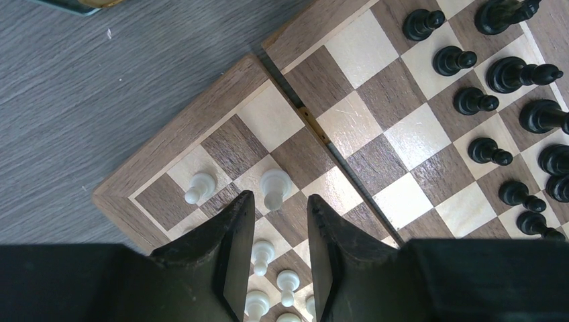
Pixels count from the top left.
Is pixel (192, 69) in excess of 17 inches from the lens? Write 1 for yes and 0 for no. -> 0
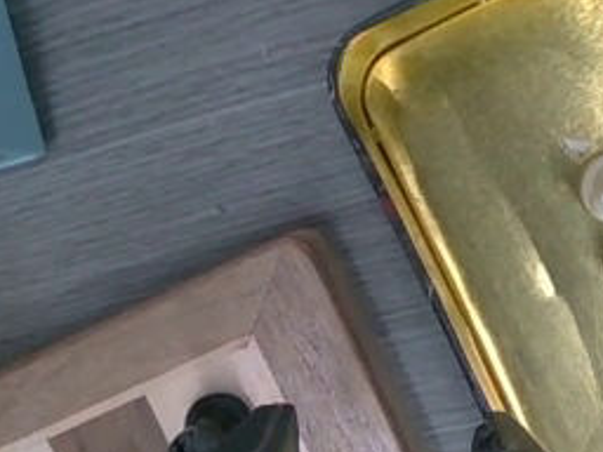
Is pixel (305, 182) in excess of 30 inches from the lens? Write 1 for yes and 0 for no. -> 0
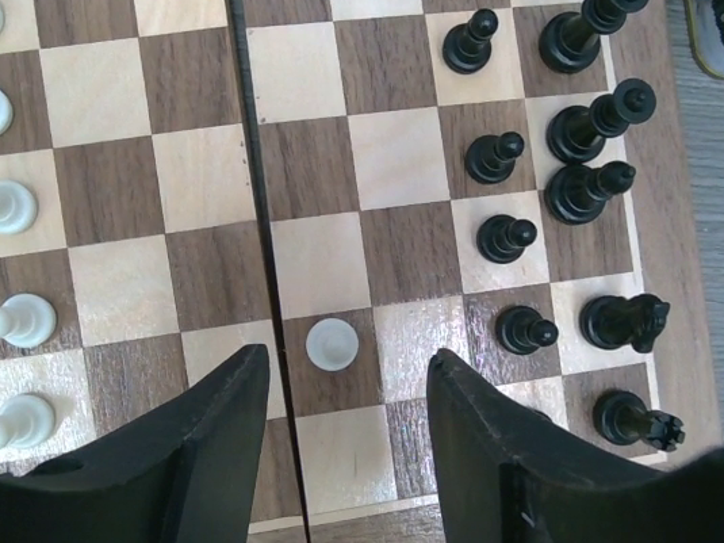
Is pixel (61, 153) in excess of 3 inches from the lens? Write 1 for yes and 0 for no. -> 1
